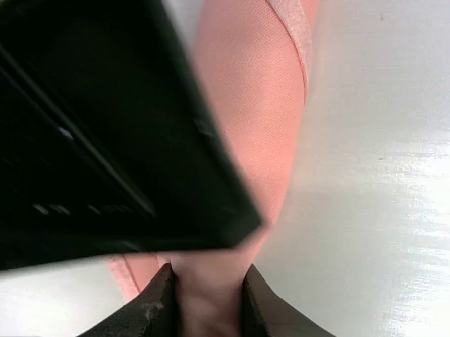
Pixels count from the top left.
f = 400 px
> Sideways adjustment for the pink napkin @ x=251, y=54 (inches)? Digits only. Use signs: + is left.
-0.6
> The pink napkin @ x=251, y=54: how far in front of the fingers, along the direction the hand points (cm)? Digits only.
4.1
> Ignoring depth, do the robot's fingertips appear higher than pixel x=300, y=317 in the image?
yes
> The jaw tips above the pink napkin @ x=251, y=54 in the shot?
no
